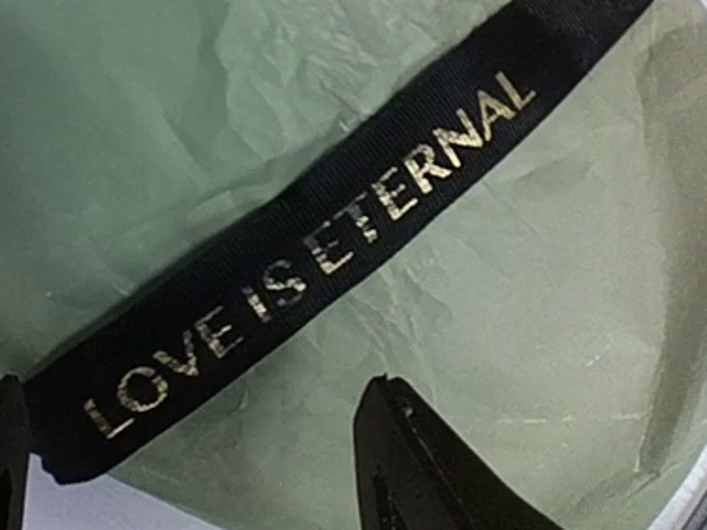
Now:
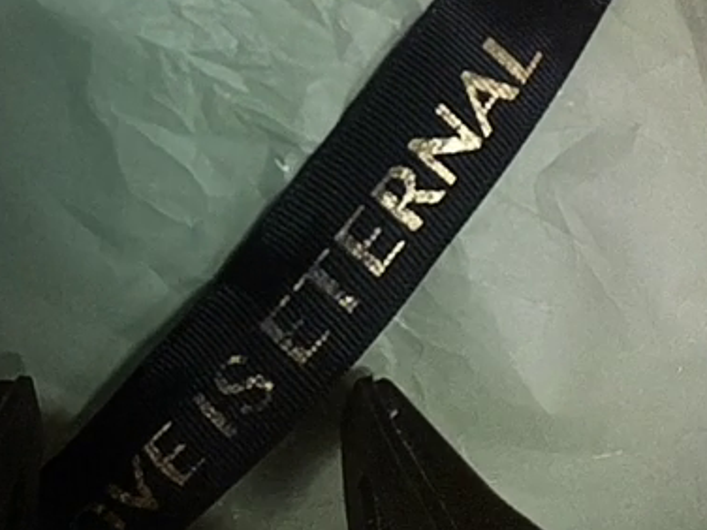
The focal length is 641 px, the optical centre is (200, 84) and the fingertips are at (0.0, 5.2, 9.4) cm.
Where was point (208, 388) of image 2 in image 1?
[255, 282]
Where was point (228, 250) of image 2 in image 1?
[290, 180]
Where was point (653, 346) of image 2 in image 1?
[579, 335]
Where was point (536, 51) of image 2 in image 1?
[532, 90]
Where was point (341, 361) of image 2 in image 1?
[355, 277]
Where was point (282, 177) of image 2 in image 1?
[342, 134]
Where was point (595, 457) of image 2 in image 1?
[525, 421]
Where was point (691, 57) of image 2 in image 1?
[638, 125]
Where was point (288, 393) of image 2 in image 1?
[313, 295]
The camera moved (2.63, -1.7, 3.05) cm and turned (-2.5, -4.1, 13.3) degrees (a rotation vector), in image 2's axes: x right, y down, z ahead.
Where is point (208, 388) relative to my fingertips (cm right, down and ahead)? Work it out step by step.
Same point in image 1: (255, 282)
Lens distortion: too large to triangulate
Estimated depth ≈ 8.7 cm
Right of the camera ≈ 0.1 cm
Down from the camera ≈ 4.5 cm
Offset = (right, down, depth) − fingertips = (0.1, 4.5, 8.7) − (0.0, 5.2, 9.4) = (0.1, -0.7, -0.7) cm
Would the fingertips close on that exact spot? yes
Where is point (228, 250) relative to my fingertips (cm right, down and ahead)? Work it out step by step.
Same point in image 1: (290, 180)
Lens distortion: small
Corrected for the turn = (290, 180) rotated by (2.5, 4.1, -13.3) degrees = (353, 124)
Parallax in y = 124 − 250 = -126 px
Pixels from centre = 124 − 84 = 40 px
Depth = (focal length × move down − pixels from centre × move ahead) / parallax = (641 × (-1.7) − 40 × 3.05) / (-126) = (-1089.7 − 122) / (-126) = -1211.7 / (-126) = 9.6 cm
Right of the camera = (x − centre x) × depth / focal length = (228 − 200) × 9.6 / 641 = 0.4 cm
Down from the camera = (y − centre y) × depth / focal length = (250 − 84) × 9.6 / 641 = 2.5 cm
Offset = (right, down, depth) − fingertips = (0.4, 2.5, 9.6) − (0.0, 5.2, 9.4) = (0.4, -2.7, 0.2) cm
Would the fingertips close on that exact spot? no
